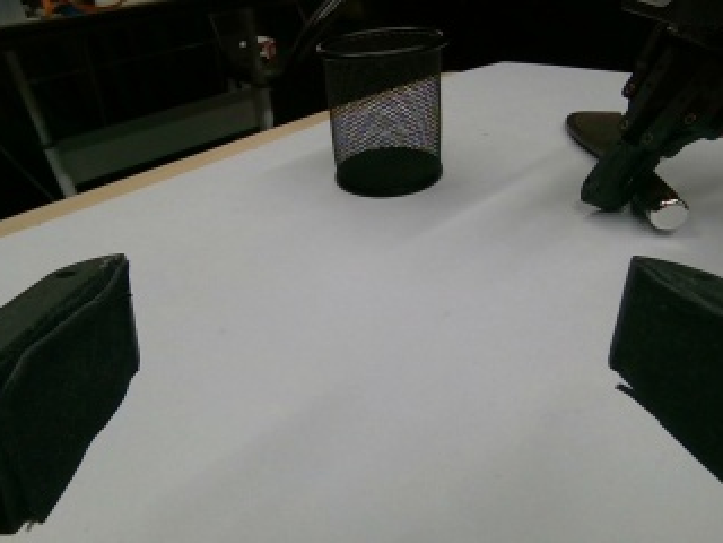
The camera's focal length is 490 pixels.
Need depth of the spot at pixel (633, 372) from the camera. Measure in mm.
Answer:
~88 millimeters
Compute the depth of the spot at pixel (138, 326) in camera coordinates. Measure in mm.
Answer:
~257 millimeters
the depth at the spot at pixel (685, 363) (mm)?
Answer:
~77 millimeters
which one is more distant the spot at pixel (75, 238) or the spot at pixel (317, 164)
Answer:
the spot at pixel (317, 164)
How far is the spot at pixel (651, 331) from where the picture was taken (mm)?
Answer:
~83 millimeters
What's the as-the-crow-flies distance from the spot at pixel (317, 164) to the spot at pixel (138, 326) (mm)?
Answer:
~225 millimeters
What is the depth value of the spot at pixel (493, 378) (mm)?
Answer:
~210 millimeters
